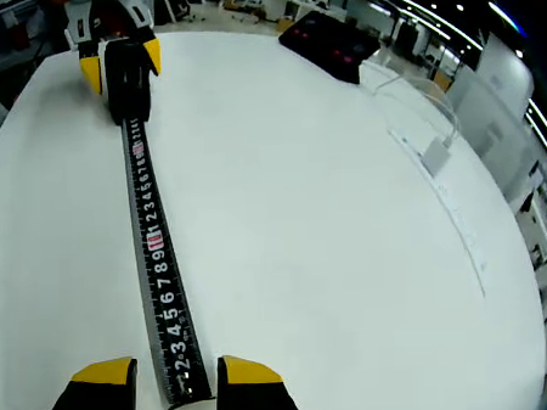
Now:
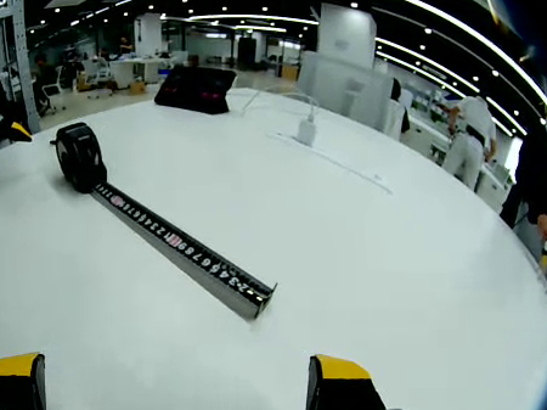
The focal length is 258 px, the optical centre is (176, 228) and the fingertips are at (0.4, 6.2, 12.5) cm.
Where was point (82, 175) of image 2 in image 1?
[120, 103]
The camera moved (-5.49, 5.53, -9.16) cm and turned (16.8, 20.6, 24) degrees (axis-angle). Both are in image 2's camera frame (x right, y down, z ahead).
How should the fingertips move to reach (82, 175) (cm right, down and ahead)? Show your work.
Match in image 1: (120, 103)
Lens distortion: significant, but it mostly cancels in the depth
With the camera's turn undone = (120, 103) rotated by (-16.8, -20.6, -24) degrees = (-16, 227)
Shift in x = -16 - 82 = -98 px
Pixels from centre = -16 - 176 = -192 px
Depth = (focal length · move right - pixels from centre · move ahead) / shift = (258 · (-5.49) - (-192) · (-9.16)) / (-98) = (-1416.42 - 1758.72) / (-98) = -3175.14 / (-98) = 32.4 cm
Right of the camera ≈ -12.7 cm
Down from the camera ≈ -7.1 cm
Offset = (right, down, depth) - fingertips = (-12.7, -7.1, 32.4) - (0.4, 6.2, 12.5) = (-13.1, -13.3, 19.9) cm
Between the fingers? no
